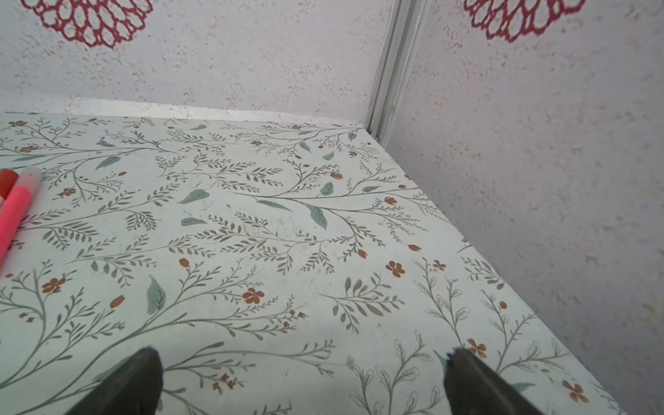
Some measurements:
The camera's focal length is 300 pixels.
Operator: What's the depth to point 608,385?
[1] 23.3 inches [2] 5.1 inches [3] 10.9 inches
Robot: 3
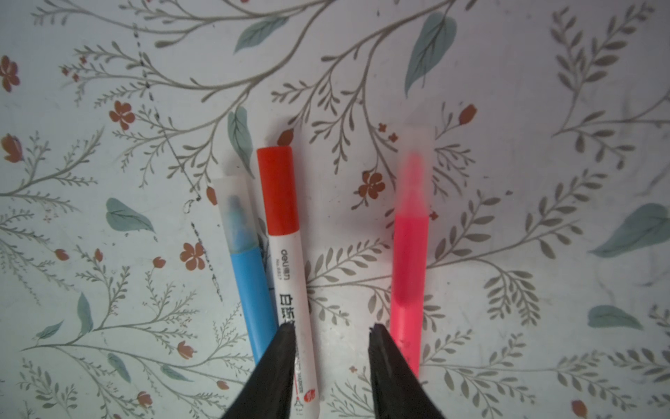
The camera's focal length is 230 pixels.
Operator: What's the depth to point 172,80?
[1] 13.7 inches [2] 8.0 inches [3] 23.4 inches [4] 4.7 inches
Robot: 4
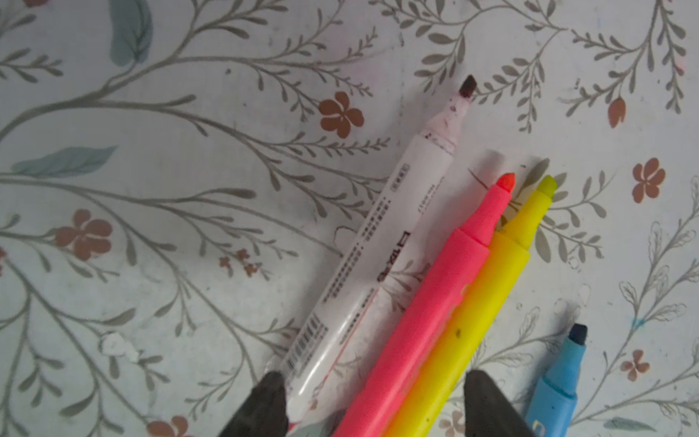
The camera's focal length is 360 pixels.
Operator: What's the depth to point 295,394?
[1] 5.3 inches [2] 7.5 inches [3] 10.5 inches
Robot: 1
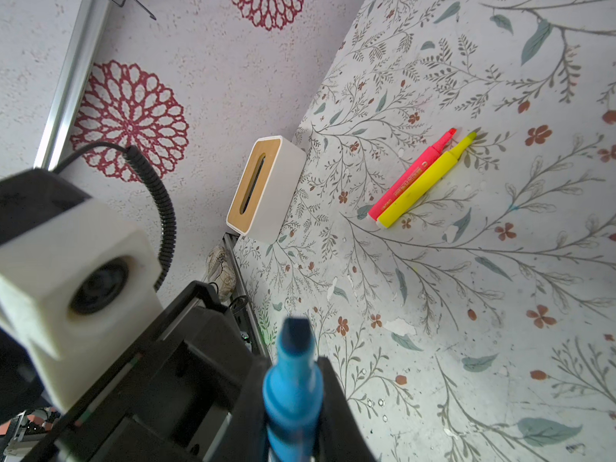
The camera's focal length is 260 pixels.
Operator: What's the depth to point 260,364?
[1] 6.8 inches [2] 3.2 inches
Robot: 2
